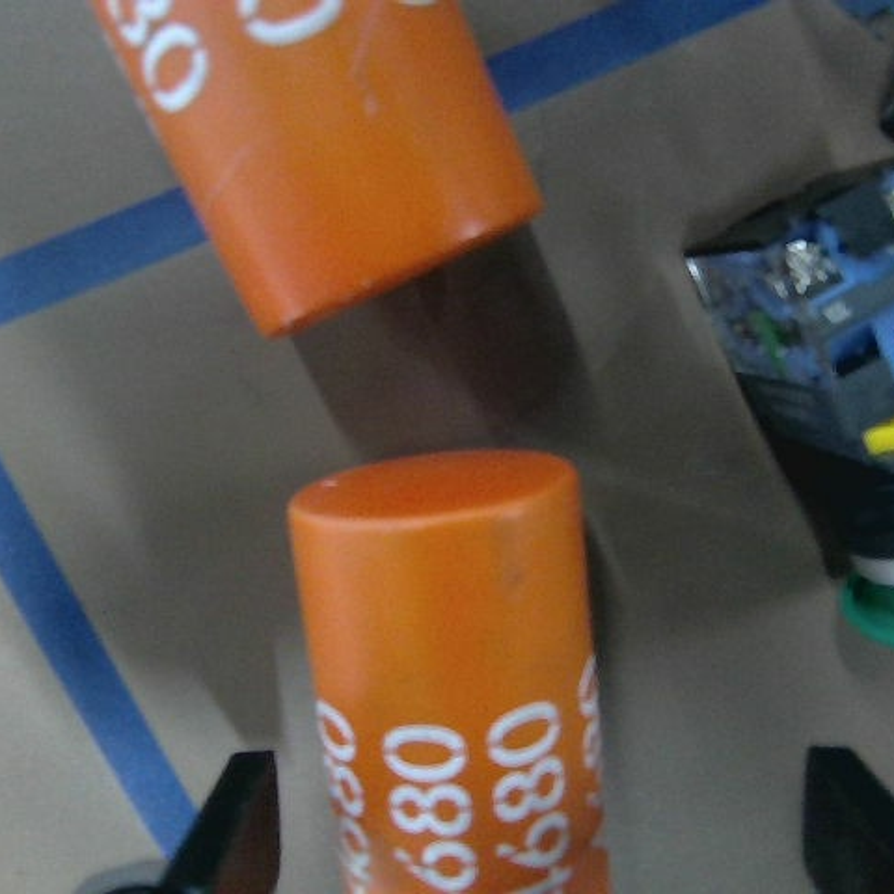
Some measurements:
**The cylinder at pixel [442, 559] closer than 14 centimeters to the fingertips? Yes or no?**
yes

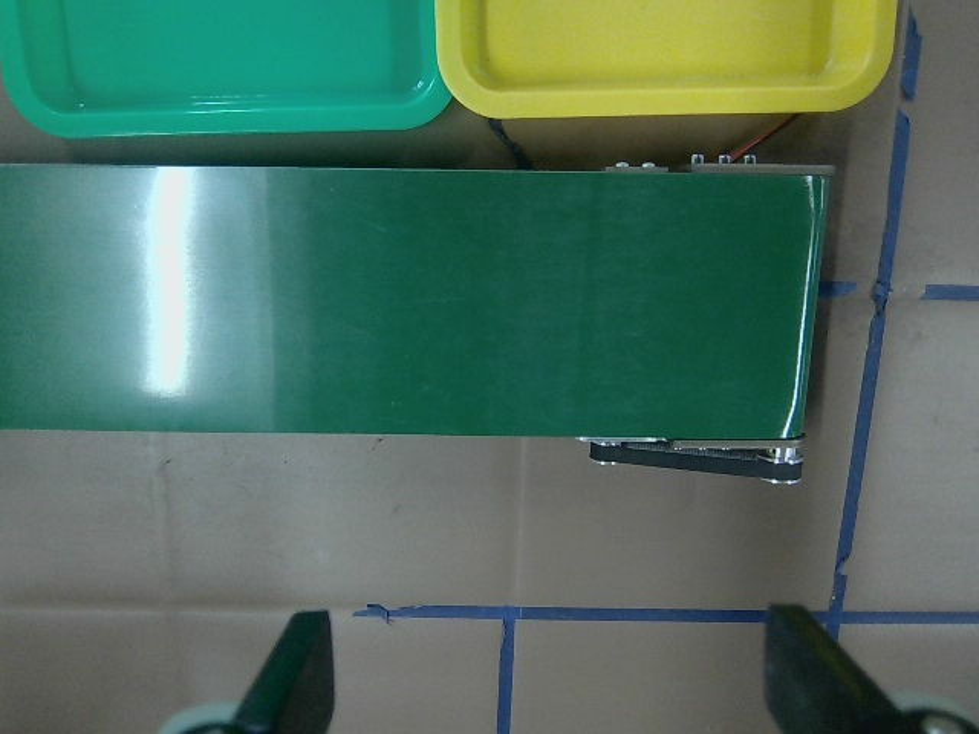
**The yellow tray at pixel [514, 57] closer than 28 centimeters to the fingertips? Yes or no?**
no

